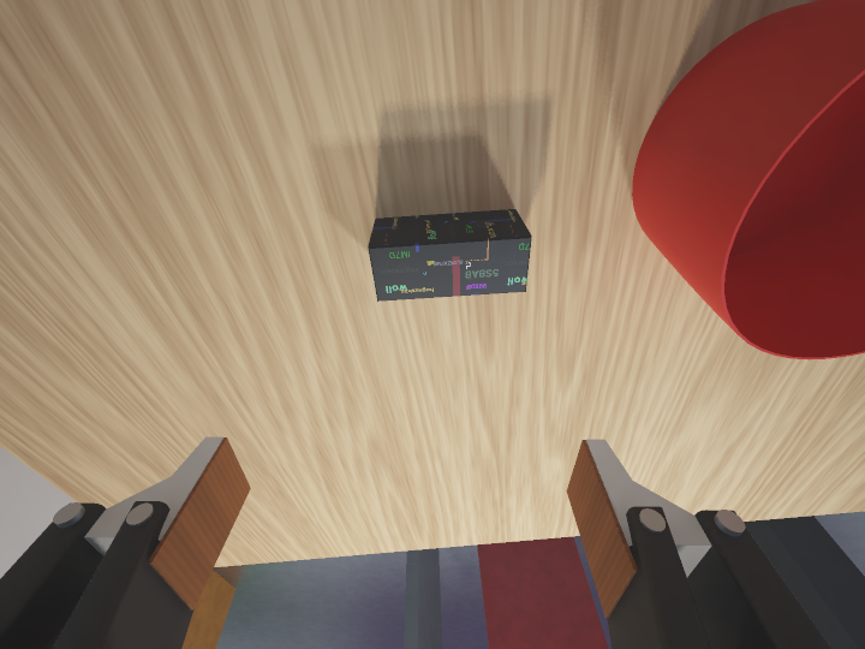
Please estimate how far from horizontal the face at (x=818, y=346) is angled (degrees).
roughly 88°
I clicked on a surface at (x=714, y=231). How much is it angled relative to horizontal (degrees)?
roughly 88°
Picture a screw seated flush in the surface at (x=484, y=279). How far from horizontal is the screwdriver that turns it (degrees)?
roughly 90°
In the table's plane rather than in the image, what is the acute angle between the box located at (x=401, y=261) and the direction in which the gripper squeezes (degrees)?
roughly 2°
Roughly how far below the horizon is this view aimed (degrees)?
roughly 53°
